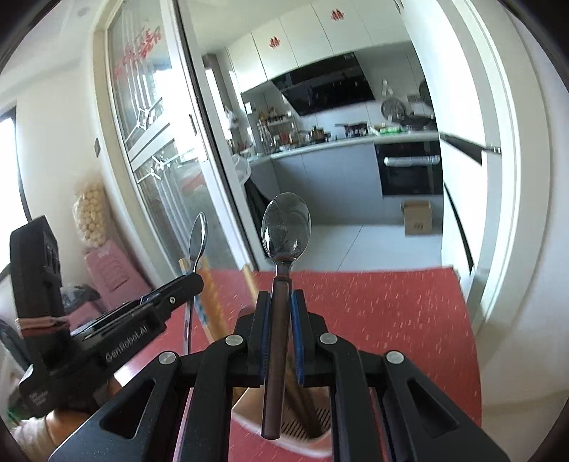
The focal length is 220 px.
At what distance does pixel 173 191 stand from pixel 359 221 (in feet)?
5.380

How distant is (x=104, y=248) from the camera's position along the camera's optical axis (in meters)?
1.108

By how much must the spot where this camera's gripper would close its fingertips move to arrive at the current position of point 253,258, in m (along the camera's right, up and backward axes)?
(-0.078, -0.012, -0.538)

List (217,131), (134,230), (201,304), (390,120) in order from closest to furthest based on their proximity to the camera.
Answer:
1. (201,304)
2. (217,131)
3. (134,230)
4. (390,120)

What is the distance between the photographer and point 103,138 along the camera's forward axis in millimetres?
776

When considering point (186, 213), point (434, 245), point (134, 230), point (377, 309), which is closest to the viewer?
point (377, 309)

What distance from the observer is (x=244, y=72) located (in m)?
1.811

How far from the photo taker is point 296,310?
0.323ft

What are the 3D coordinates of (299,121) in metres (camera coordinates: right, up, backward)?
(0.242, 1.377, -2.200)

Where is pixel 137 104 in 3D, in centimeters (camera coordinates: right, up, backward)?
(-57.4, 56.6, -61.9)

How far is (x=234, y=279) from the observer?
610 mm

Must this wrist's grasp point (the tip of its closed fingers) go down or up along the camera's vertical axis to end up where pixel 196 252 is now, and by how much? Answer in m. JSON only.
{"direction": "up", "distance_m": 0.028}

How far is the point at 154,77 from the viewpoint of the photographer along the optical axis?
493 mm

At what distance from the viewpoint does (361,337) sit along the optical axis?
1.063ft

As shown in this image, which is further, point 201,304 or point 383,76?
point 383,76

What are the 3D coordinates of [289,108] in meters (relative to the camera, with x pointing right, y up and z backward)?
(0.123, 1.545, -2.169)

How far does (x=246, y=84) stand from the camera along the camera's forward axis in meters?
1.886

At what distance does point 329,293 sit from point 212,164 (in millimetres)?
436

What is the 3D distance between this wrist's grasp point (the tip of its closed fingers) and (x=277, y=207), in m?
0.064

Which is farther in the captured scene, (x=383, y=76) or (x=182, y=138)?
(x=383, y=76)

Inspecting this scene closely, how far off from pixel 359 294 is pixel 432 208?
1.411 metres

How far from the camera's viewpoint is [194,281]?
0.567ft

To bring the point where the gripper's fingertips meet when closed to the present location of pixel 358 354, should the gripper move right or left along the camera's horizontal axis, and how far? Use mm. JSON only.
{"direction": "right", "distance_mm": 27}

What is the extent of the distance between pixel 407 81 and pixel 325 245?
5.917 feet

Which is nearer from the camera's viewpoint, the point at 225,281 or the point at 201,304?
the point at 201,304

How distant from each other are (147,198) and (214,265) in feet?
1.634

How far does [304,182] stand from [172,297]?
2004mm
